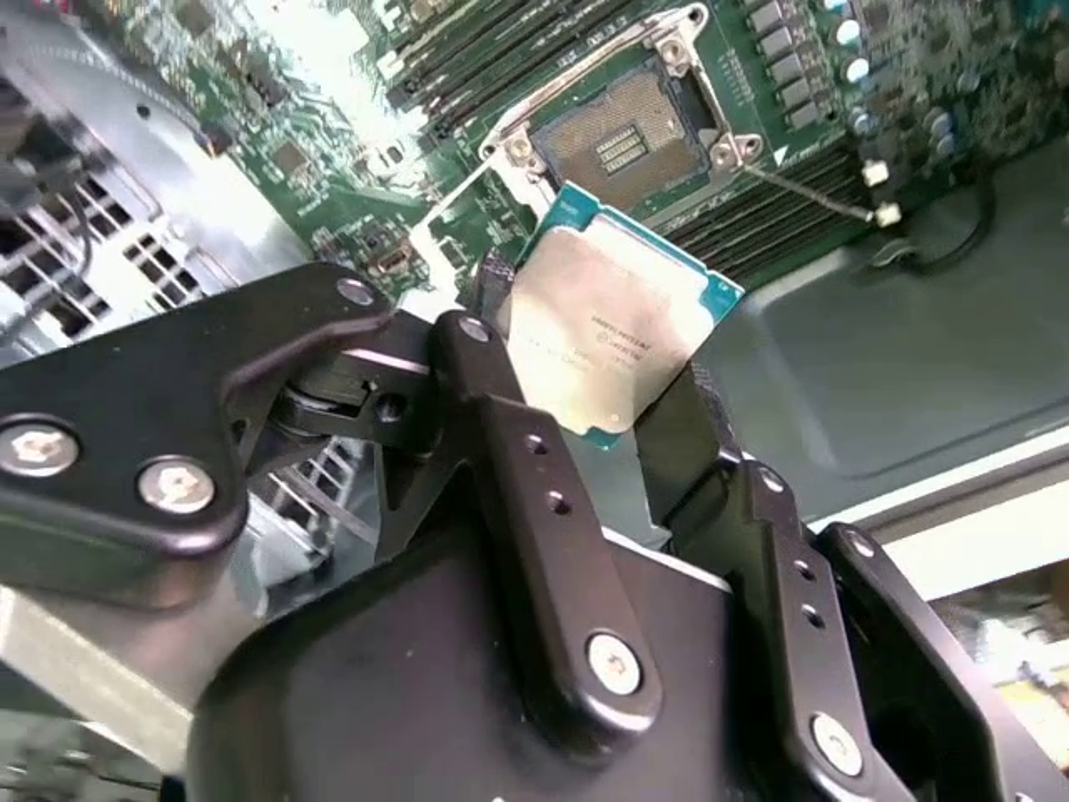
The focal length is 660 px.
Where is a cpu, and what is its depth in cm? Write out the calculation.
Location: (622, 326)
Opposite edges: (519, 272), (677, 372)
Size in pixels = sqrt((677 - 519)**2 + (372 - 272)**2) = 187 px
Real size ~ 4.3 cm
Distance from the camera = focal length * real size / size in pixels = 660 * 4.3 / 187 = 15.2 cm
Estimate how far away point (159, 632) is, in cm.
6.0
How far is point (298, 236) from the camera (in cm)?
30.1
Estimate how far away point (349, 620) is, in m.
0.061
